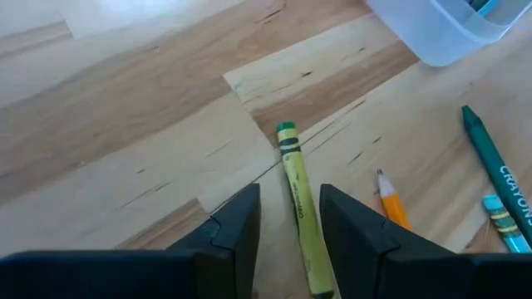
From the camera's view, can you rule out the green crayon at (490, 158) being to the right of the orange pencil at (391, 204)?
No.
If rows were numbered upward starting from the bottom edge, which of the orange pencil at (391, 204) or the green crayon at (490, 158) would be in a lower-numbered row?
The orange pencil.
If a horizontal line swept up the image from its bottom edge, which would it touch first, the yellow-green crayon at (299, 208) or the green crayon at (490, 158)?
The yellow-green crayon.
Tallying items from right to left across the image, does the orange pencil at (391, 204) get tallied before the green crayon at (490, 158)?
No.
